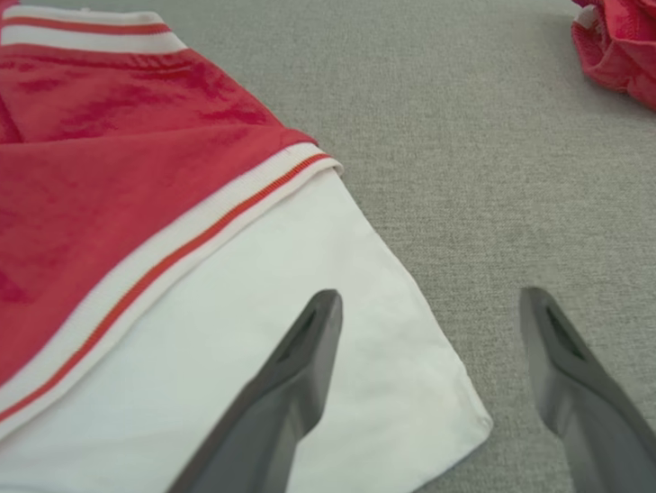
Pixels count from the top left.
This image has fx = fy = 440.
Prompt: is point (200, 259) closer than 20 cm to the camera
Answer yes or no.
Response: Yes

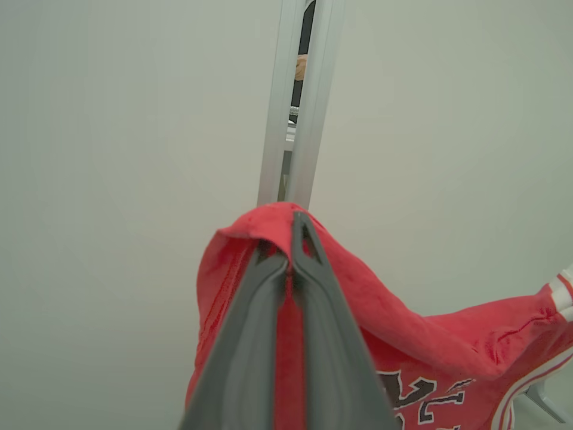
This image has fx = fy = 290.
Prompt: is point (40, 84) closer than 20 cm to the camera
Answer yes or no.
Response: No

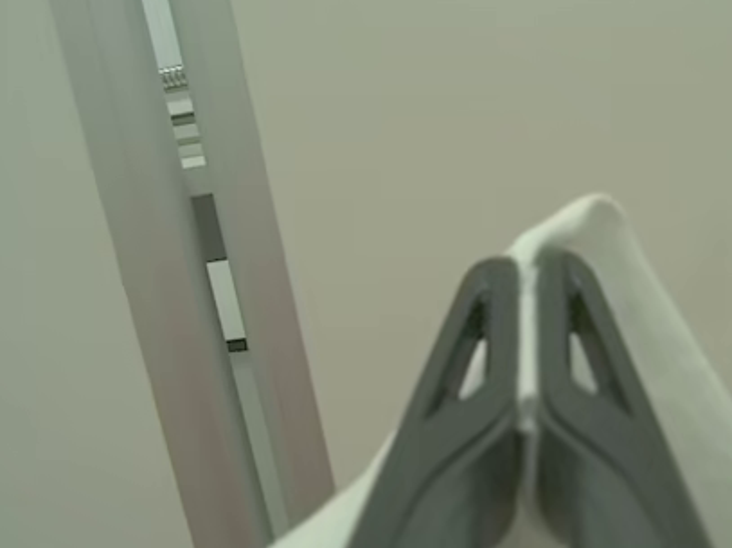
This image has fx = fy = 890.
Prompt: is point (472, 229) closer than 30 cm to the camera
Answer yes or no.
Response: No

